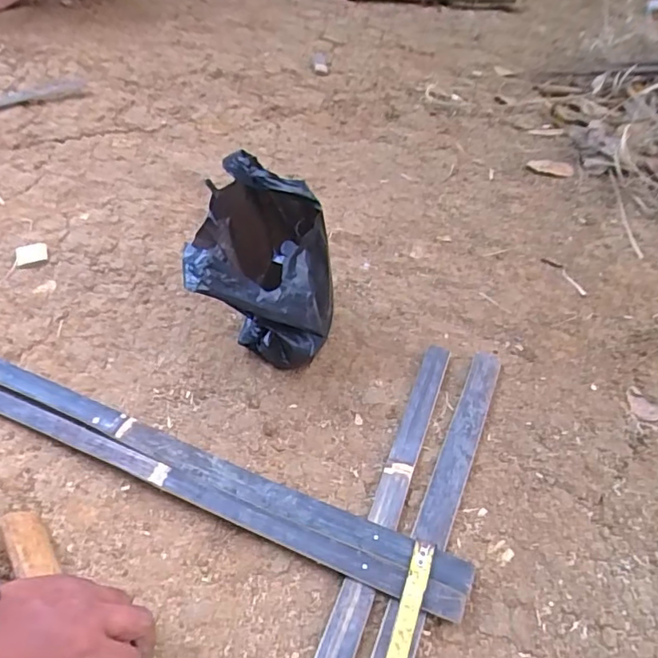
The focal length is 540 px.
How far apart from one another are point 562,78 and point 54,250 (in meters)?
1.121

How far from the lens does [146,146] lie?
1.044m

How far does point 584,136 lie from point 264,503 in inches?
34.41

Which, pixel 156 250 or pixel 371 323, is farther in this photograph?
pixel 156 250

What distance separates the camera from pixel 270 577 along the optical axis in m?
0.488

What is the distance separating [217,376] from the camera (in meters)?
0.639

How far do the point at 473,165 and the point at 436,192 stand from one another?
0.398ft

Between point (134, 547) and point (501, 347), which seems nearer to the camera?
point (134, 547)

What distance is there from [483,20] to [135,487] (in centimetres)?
154.7

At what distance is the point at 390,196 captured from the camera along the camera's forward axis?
36.03 inches

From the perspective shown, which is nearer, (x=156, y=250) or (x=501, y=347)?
(x=501, y=347)

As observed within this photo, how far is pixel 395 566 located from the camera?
18.66 inches

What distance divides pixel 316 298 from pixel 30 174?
2.132 ft

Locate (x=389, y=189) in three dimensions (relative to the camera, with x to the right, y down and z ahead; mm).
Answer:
(104, -240, 932)

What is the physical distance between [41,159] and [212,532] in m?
0.798

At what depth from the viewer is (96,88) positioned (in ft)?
3.966

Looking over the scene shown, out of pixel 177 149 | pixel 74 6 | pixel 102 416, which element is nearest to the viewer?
pixel 102 416

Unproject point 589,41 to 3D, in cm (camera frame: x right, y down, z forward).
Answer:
(61.9, -68.3, 128.8)

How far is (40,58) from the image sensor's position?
1293 mm

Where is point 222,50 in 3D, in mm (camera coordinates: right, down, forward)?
(-298, -778, 1513)

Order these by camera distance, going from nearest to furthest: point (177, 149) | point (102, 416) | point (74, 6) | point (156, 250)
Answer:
point (102, 416)
point (156, 250)
point (177, 149)
point (74, 6)

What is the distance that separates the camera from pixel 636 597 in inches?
18.81

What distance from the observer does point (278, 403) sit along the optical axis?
618 mm
